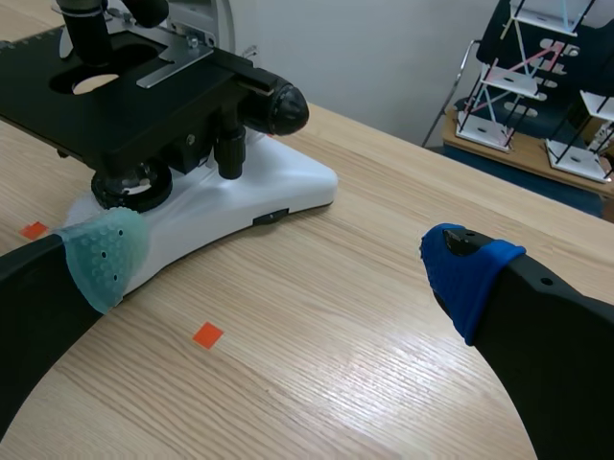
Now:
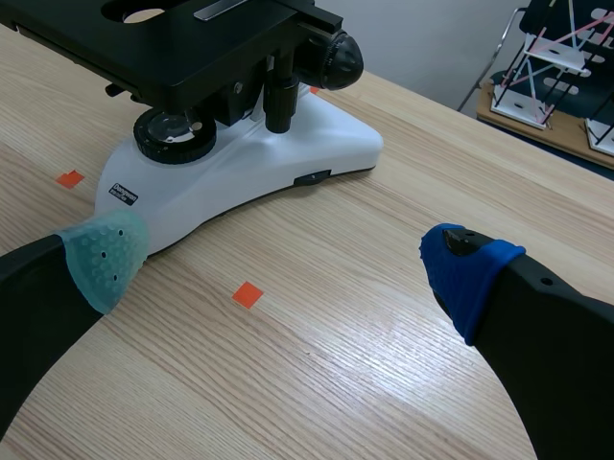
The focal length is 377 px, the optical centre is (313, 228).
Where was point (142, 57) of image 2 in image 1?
[84, 127]
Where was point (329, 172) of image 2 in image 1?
[287, 210]
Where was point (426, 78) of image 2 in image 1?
[395, 106]
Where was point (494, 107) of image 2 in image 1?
[459, 133]
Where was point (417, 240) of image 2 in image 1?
[374, 270]
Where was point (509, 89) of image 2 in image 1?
[472, 115]
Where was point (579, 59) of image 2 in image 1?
[532, 86]
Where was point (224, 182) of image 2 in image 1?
[181, 228]
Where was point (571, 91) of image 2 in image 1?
[529, 114]
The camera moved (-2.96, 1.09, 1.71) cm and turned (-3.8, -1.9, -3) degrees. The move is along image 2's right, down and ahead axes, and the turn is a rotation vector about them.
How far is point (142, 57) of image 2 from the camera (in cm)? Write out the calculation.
Same point in image 1: (84, 127)
Lens distortion: small
Without the rotation = (84, 127) rotated by (3.8, 1.9, 3) degrees = (102, 90)
Shift in x = 102 - 142 = -40 px
Pixels from centre = 102 - 313 = -211 px
Depth = (focal length · move right - pixels from centre · move ahead) / shift = (377 · (-2.96) - (-211) · 1.71) / (-40) = (-1115.92 - (-360.81)) / (-40) = -755.11 / (-40) = 18.9 cm
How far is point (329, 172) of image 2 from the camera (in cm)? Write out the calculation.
Same point in image 1: (287, 210)
Lens distortion: small
Without the rotation = (287, 210) rotated by (3.8, 1.9, 3) degrees = (301, 184)
Shift in x = 301 - 329 = -28 px
Pixels from centre = 301 - 313 = -12 px
Depth = (focal length · move right - pixels from centre · move ahead) / shift = (377 · (-2.96) - (-12) · 1.71) / (-28) = (-1115.92 - (-20.52)) / (-28) = -1095.4 / (-28) = 39.1 cm
